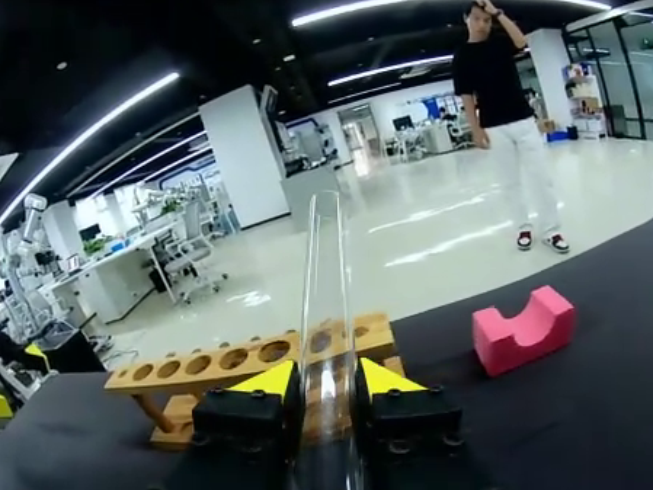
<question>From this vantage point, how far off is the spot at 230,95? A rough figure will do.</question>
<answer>Roughly 4.43 m</answer>
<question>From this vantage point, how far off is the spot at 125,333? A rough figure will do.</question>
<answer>Roughly 2.57 m</answer>
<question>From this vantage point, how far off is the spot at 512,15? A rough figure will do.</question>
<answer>Roughly 3.41 m</answer>
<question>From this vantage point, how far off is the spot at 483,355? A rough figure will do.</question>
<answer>Roughly 0.21 m</answer>
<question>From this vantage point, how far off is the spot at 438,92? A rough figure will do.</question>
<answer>Roughly 5.47 m</answer>
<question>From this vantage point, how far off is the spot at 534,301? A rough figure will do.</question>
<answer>Roughly 0.21 m</answer>
